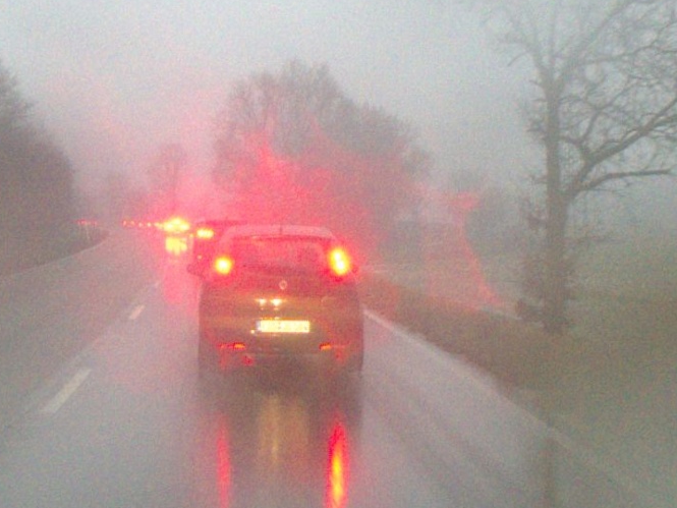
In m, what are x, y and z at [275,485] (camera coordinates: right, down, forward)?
(-0.59, 2.06, 15.42)

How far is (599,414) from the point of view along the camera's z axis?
13.5 m

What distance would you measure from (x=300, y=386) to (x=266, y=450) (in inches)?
26.3

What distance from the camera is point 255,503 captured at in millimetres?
15457

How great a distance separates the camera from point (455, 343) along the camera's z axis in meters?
20.2

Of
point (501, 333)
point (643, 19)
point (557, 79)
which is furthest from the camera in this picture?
point (557, 79)

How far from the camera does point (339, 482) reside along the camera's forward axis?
50.9 feet

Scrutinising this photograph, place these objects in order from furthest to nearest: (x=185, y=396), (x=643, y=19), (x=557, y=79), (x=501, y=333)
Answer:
(x=557, y=79) > (x=643, y=19) > (x=501, y=333) > (x=185, y=396)

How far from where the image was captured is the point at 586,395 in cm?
1395

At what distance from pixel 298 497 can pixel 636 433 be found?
4.49 meters

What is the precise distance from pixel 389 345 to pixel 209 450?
1931 millimetres

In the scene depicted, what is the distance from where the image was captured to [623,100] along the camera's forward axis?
29.9 m

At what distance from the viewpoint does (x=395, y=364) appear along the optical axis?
50.8ft

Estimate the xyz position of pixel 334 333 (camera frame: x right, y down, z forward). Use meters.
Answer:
(-0.04, 0.72, 15.57)

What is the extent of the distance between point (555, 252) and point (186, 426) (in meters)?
17.9

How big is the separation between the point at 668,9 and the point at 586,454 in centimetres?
1977

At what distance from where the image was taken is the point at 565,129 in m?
31.9

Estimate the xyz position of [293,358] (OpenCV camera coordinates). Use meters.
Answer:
(-0.42, 0.94, 15.45)

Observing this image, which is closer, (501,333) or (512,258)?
(501,333)

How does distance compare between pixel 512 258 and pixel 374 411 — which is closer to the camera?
pixel 374 411

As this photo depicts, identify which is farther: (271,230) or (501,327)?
(501,327)

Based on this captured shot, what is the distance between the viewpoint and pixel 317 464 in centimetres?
1551

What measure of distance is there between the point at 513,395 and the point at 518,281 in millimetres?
17526
